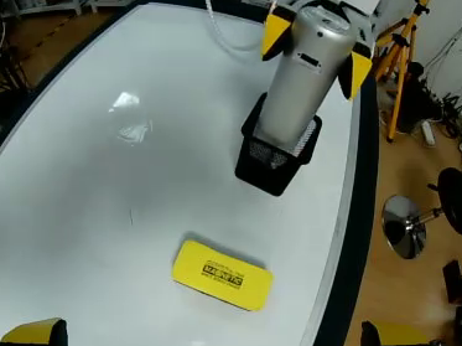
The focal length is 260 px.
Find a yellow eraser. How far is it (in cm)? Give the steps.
Pixel: (212, 273)
Endpoints: (177, 258), (267, 294)
Size in pixels = √((267 - 177)² + (294 - 258)²) = 97 px
Physical size ≈ 10.7 cm
Distance from the camera = focal length · physical size / size in pixels = 260 · 10.7 / 97 = 28.7 cm
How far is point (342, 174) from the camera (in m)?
0.37
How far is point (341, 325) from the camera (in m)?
0.30
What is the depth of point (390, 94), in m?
1.52
